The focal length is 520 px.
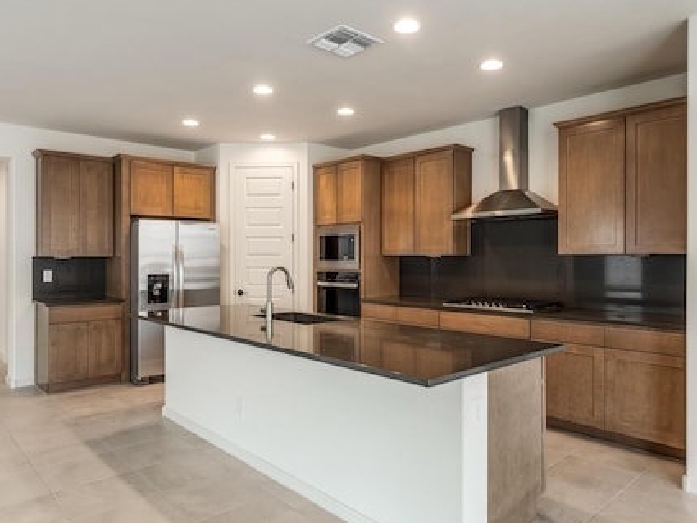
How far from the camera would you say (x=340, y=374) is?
8.72 feet

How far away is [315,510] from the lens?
2.72 m

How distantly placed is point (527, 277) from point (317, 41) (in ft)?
9.28

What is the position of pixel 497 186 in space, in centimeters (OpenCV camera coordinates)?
(141, -71, 490)

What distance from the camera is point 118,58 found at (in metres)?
3.51

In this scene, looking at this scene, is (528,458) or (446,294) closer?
(528,458)

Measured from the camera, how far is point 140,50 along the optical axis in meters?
3.37

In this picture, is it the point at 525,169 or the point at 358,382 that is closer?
the point at 358,382

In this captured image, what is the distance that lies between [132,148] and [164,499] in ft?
14.5

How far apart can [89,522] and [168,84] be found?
9.82 ft

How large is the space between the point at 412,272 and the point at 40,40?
3.91m

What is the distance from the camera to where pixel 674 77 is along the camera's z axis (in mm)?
3829

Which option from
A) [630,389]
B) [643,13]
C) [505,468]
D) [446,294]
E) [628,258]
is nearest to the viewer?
[505,468]

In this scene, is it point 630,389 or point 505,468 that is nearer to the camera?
point 505,468

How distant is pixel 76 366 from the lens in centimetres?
526

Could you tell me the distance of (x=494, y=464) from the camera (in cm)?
231

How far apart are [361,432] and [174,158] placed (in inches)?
198

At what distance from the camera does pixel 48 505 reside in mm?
2831

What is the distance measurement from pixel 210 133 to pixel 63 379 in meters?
2.87

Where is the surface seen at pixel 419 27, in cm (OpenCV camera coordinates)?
(41, -134, 300)

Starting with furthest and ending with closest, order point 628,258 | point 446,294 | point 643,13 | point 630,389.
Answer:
1. point 446,294
2. point 628,258
3. point 630,389
4. point 643,13

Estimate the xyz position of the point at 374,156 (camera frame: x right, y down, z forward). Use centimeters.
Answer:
(29, -113, 564)

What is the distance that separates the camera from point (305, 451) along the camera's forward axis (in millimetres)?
2884
